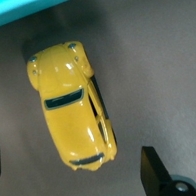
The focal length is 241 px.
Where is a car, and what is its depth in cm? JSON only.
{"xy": [71, 106], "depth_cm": 16.9}
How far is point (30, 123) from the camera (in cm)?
21.4
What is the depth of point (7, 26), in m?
0.197
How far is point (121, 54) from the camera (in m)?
0.195
